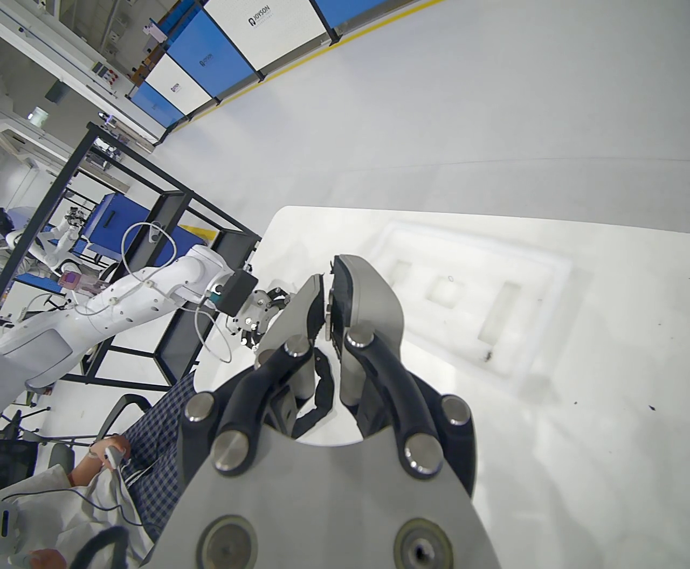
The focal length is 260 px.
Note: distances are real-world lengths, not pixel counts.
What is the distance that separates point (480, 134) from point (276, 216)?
3.647 ft

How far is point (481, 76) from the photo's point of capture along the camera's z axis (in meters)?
1.366

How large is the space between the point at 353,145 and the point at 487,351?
1.654 meters

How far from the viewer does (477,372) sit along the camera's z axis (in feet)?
1.175

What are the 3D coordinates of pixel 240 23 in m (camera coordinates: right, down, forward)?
(-1.024, -2.675, 2.595)

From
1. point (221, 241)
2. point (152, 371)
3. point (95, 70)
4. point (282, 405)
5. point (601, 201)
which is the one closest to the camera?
point (282, 405)

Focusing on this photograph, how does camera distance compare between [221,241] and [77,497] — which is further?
[221,241]

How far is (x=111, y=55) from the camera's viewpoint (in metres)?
3.551

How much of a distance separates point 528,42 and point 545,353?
1.856 m

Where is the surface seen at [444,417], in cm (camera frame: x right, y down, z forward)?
(3.0, 4.0, 6.9)

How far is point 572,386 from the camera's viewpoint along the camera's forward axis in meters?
0.310

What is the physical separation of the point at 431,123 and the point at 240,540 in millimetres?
1730

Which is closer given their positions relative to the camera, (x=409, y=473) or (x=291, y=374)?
(x=409, y=473)

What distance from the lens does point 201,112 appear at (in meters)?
4.136

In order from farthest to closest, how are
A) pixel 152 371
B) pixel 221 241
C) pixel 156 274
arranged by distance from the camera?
pixel 152 371, pixel 221 241, pixel 156 274

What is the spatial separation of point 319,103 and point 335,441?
2508 mm

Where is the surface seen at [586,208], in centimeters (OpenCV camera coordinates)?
(91.1, -23.2, 86.8)

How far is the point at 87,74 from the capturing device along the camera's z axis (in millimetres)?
3427

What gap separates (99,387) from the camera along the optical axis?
239.3 cm

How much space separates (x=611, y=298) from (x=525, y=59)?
1.628 meters

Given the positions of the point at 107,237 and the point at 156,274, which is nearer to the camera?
the point at 156,274

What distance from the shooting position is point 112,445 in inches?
29.03

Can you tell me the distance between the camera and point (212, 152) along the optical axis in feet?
10.176
